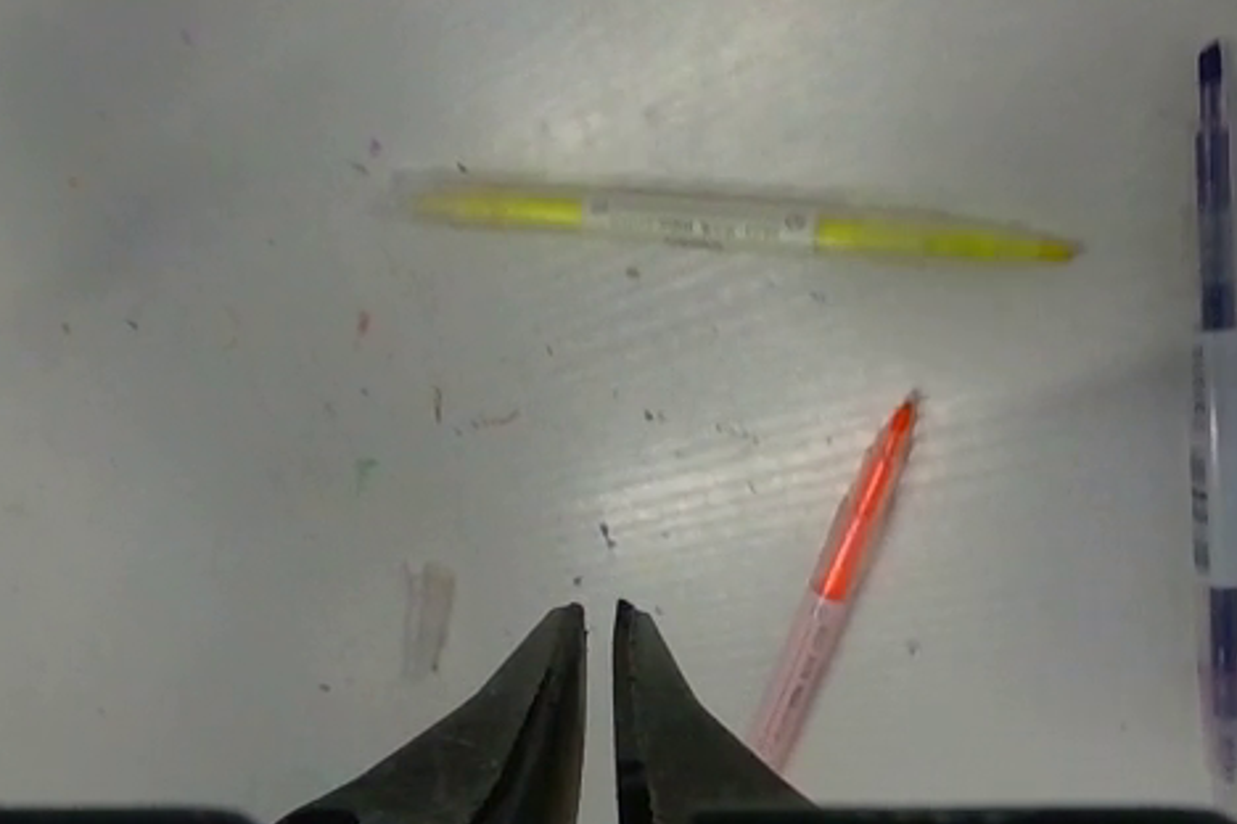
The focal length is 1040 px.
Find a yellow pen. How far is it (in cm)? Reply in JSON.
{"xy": [722, 223], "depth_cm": 20.9}
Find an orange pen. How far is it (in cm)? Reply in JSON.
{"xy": [862, 513], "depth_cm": 22.0}
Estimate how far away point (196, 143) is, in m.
0.25
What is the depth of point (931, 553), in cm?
21.8
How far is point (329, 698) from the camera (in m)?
0.31
